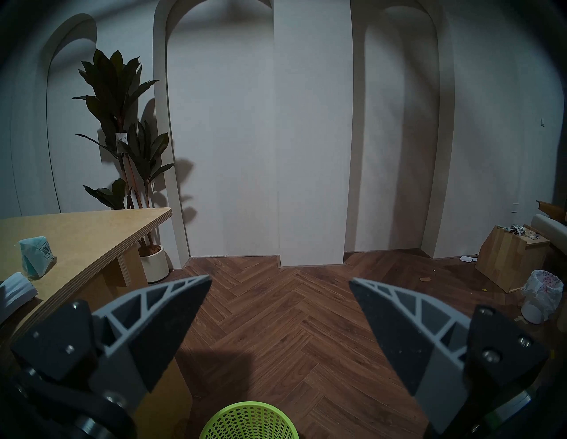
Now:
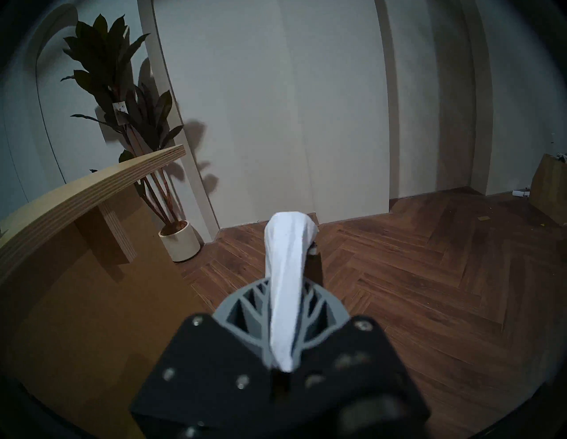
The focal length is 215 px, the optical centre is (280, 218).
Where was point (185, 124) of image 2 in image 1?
[176, 161]
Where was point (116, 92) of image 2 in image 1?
[120, 123]
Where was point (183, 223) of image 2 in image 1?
[158, 248]
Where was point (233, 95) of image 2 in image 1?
[223, 144]
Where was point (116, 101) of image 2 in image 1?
[119, 130]
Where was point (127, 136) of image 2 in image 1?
[122, 163]
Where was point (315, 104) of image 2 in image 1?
[289, 166]
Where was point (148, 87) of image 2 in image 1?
[149, 124]
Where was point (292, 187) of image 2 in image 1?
[262, 230]
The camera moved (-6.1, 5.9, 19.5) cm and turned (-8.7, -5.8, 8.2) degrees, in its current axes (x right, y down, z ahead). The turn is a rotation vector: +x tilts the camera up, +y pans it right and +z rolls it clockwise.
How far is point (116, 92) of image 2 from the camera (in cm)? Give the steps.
Same point in image 1: (120, 123)
Lens distortion: too large to triangulate
Depth ≈ 99.7 cm
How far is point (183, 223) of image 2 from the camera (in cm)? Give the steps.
Same point in image 1: (158, 248)
Lens distortion: small
Corrected for the turn = (158, 248) rotated by (8.7, 5.8, -8.2) degrees = (190, 229)
Parallax in x = 190 - 183 = 7 px, too small to triangulate
Depth ≈ 148.4 cm
